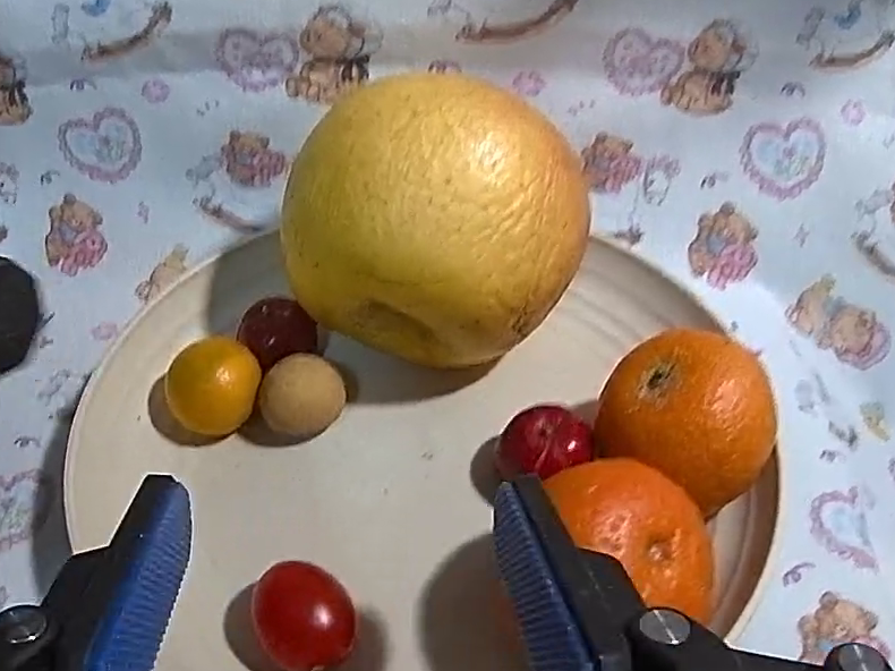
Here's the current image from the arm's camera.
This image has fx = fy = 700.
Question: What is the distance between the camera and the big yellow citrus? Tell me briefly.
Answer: The big yellow citrus sits 16.8 centimetres from the camera.

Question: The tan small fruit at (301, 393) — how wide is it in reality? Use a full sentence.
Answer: For the tan small fruit at (301, 393), the width is 2.6 centimetres.

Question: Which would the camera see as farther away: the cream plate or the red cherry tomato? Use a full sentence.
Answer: Comparing how far the cream plate and the red cherry tomato are from the camera, the farther is the cream plate.

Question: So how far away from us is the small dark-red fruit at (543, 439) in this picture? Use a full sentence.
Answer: The camera is separated from the small dark-red fruit at (543, 439) by 17.2 centimetres.

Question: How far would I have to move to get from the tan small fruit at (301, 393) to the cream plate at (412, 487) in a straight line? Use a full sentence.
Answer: From the tan small fruit at (301, 393) to the cream plate it is 4.1 centimetres.

